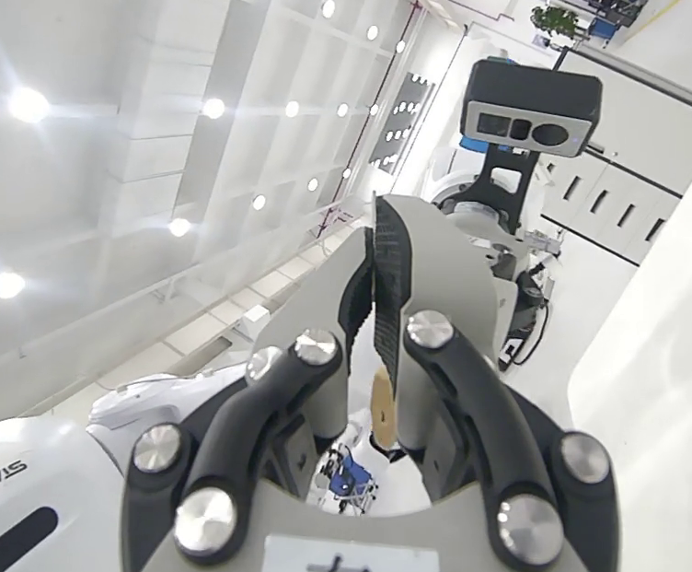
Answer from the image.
Question: Which is at less depth: the surface at column 22, row 299 or the surface at column 346, row 70?
Answer: the surface at column 22, row 299

Question: How much distance separates the camera from the surface at column 617, row 248? A rough figure will do. Say it as you would aloud.
Answer: two hundred fourteen centimetres

Question: What is the distance between the camera and the surface at column 147, row 111? A rough figure will do. Say it as you would aloud.
Answer: three hundred seventy-two centimetres

Question: Straight-line distance, the surface at column 305, row 259 to the surface at column 22, row 299? A rough figure will do. Say it as you would aloud.
Answer: four hundred twenty-six centimetres

Question: Could you figure out which of the surface at column 501, row 114 and the surface at column 305, row 259 is farther away?
Answer: the surface at column 305, row 259

Question: How far are the surface at column 386, row 117 and the surface at column 617, row 248 from each other? A rough figure will do. Say it as you would aloud.
Answer: five hundred thirty-seven centimetres

